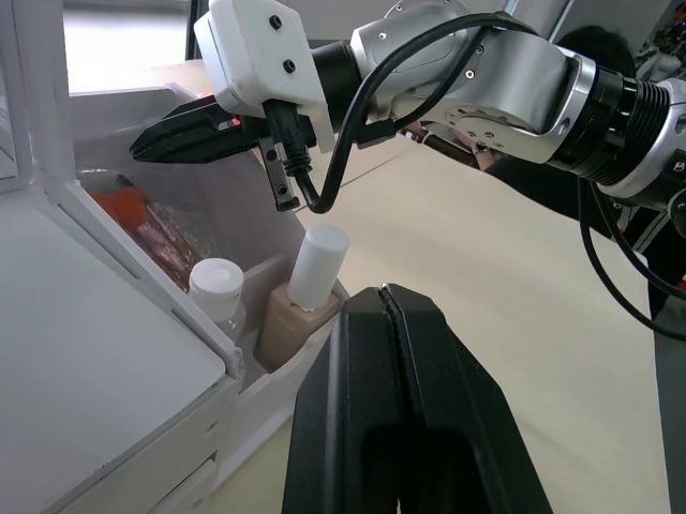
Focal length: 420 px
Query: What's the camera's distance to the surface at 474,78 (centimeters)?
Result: 22.6 cm.
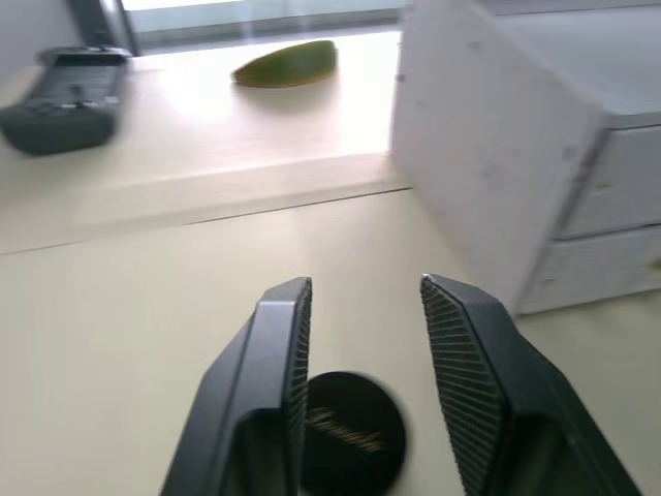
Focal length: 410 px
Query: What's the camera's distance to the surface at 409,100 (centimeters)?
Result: 28.9 cm.
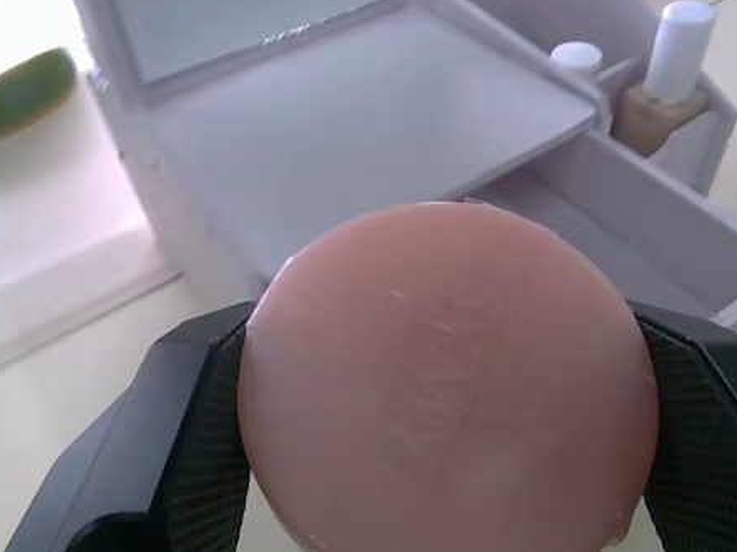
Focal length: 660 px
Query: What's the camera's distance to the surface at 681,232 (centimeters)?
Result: 23.6 cm.
